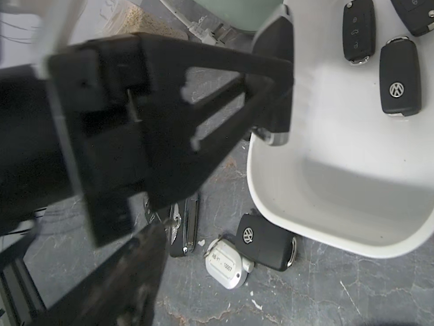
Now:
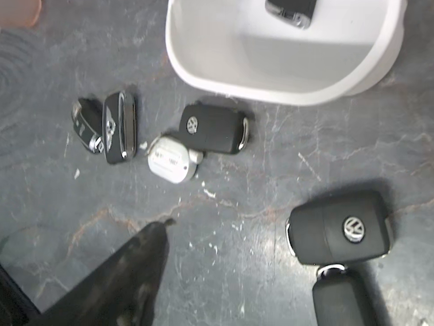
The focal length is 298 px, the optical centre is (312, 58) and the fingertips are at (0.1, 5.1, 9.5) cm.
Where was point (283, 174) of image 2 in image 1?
[325, 299]
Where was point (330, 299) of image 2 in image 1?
out of view
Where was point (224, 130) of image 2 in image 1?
[275, 246]
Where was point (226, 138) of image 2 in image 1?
[276, 254]
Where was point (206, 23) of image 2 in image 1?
[277, 154]
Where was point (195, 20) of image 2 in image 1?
[268, 153]
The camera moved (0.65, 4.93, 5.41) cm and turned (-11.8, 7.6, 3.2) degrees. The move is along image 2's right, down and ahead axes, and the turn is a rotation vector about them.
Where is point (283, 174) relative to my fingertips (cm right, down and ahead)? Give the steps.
In image 1: (325, 299)
Lens distortion: small, but non-square pixels can throw off triangulation
Depth: about 21.8 cm
Right of the camera: about -2.1 cm
Down from the camera: about 7.9 cm
Offset = (right, down, depth) - fingertips = (-2.1, 7.9, 21.8) - (0.1, 5.1, 9.5) = (-2.2, 2.8, 12.3) cm
Between the fingers? no
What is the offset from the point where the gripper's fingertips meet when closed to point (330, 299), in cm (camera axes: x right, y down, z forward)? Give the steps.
In image 1: out of view, so can't triangulate
Depth: about 17.3 cm
Right of the camera: about 1.0 cm
Down from the camera: about 13.1 cm
Offset = (right, down, depth) - fingertips = (1.0, 13.1, 17.3) - (0.1, 5.1, 9.5) = (0.9, 8.0, 7.8) cm
Between the fingers? no
